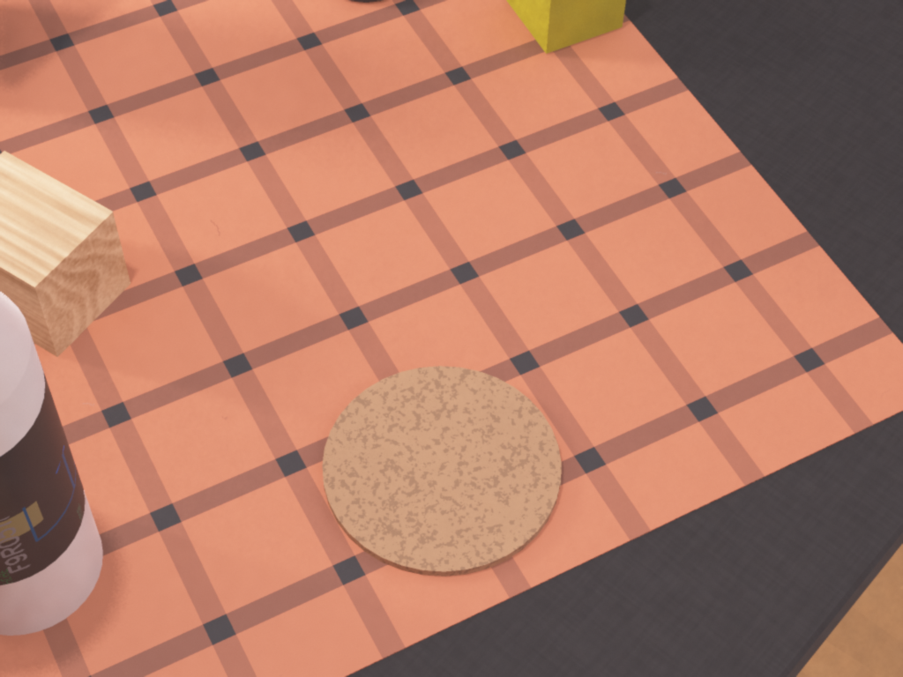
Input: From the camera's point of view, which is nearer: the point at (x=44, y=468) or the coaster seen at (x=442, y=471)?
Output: the point at (x=44, y=468)
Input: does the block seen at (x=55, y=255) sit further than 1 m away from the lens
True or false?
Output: false
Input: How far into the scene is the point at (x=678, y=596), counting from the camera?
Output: approximately 0.604 m
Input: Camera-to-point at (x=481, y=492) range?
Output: approximately 0.624 m
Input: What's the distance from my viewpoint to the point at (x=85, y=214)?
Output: approximately 0.646 m
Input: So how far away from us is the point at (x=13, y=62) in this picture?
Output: approximately 0.763 m
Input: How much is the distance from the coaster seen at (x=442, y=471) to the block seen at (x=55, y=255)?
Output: approximately 0.176 m
